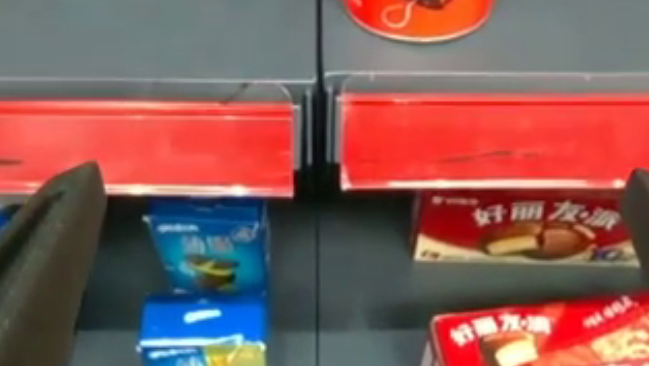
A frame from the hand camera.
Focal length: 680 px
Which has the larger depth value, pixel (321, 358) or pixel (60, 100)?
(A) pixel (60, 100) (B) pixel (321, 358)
(B) pixel (321, 358)
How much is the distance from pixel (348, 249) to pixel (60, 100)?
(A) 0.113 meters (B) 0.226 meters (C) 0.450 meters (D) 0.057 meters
(C) 0.450 meters
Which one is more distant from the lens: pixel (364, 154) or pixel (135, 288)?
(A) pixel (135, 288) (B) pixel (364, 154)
(A) pixel (135, 288)
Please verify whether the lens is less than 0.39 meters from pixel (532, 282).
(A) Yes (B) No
(B) No
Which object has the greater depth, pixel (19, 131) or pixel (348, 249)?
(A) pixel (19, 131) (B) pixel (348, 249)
(B) pixel (348, 249)
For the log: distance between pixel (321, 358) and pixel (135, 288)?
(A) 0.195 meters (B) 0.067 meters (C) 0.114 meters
(A) 0.195 meters
